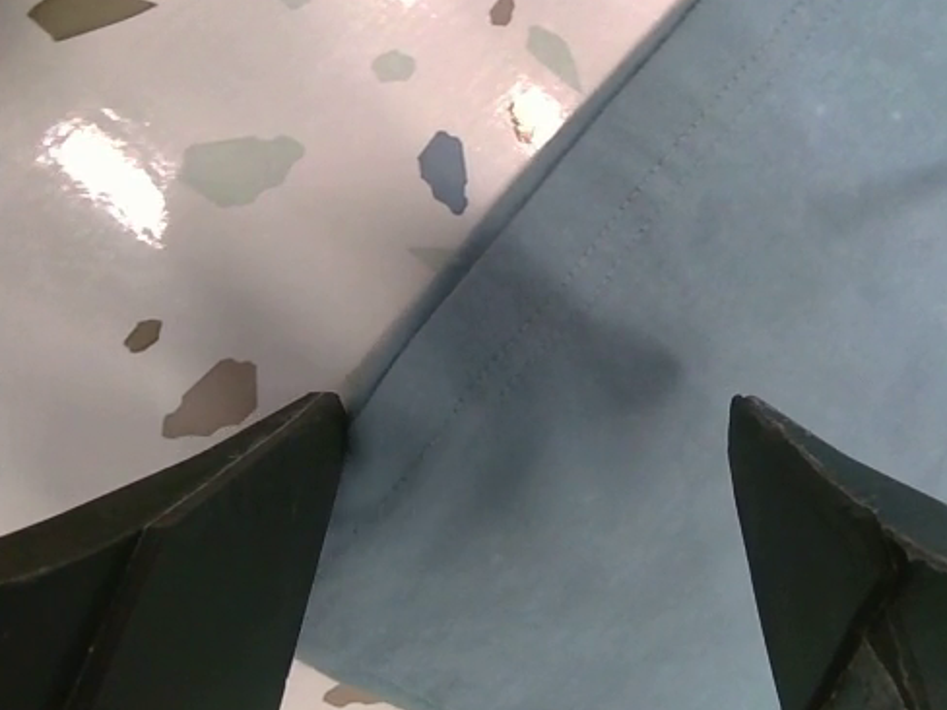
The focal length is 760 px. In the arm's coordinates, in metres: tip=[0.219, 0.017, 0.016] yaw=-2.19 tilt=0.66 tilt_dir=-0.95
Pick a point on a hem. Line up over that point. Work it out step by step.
Hem: at (501, 297)
Spot straight below the gripper: (521, 389)
Offset right in the image ≈ -0.005 m
Offset up in the image ≈ 0.020 m
Image right, in the arm's axes = (cos(yaw), sin(yaw)) = (cos(-2.19), sin(-2.19)) = (-0.580, -0.814)
Image up, in the arm's axes = (-sin(yaw), cos(yaw)) = (0.814, -0.580)
Move = offset right × image right + offset up × image up = -0.005 × (-0.580, -0.814) + 0.020 × (0.814, -0.580) = (0.019, -0.008) m
Target = tip + move = (0.219, 0.017) + (0.019, -0.008) = (0.238, 0.009) m
Distance to move = √(0.019² + (-0.008)²) = 0.021 m
Lined up before moving (within 0.02 m)? 0.021 ≥ 0.02, so no
